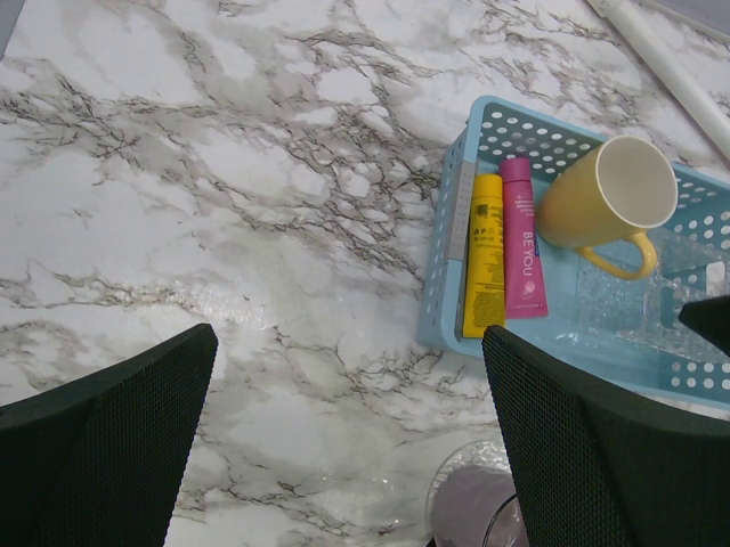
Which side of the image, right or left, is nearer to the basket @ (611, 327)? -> right
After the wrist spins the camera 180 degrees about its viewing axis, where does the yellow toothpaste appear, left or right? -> left
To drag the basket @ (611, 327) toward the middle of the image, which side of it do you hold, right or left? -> left
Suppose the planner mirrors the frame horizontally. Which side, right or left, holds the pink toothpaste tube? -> left
